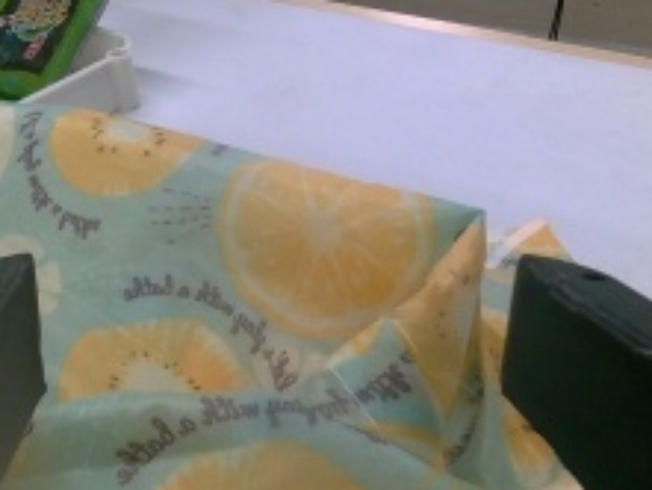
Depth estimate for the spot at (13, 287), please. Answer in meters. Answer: 0.082m.
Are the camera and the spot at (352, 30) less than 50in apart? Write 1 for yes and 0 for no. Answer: 1
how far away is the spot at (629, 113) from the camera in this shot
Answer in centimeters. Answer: 38.7cm.
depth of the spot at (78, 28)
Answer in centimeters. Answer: 40.4cm.
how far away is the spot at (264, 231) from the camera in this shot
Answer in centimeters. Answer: 17.0cm.
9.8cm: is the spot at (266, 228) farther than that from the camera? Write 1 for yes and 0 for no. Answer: 1
